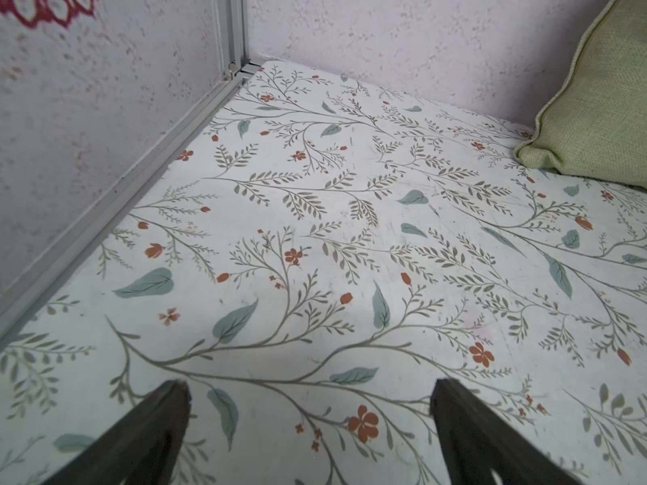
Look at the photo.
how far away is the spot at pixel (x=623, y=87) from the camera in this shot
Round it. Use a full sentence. Looking through the camera, the spot at pixel (x=623, y=87) is about 10 inches away.
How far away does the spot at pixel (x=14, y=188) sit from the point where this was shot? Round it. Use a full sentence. The camera is separated from the spot at pixel (x=14, y=188) by 7 inches.
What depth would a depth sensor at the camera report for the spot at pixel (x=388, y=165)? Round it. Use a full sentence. As far as I can tell, the spot at pixel (x=388, y=165) is 11 inches from the camera.
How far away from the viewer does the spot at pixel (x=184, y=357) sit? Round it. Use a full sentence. The z-distance from the camera to the spot at pixel (x=184, y=357) is 6 inches.
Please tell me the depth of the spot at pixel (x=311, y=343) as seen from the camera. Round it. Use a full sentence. From the lens, the spot at pixel (x=311, y=343) is about 6 inches away.
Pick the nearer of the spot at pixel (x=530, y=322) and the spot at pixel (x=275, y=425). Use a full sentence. Depth-wise, of the spot at pixel (x=530, y=322) and the spot at pixel (x=275, y=425), the nearer is the spot at pixel (x=275, y=425).
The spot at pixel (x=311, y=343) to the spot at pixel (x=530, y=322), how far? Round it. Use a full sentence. The direct distance between the spot at pixel (x=311, y=343) and the spot at pixel (x=530, y=322) works out to 6 inches.
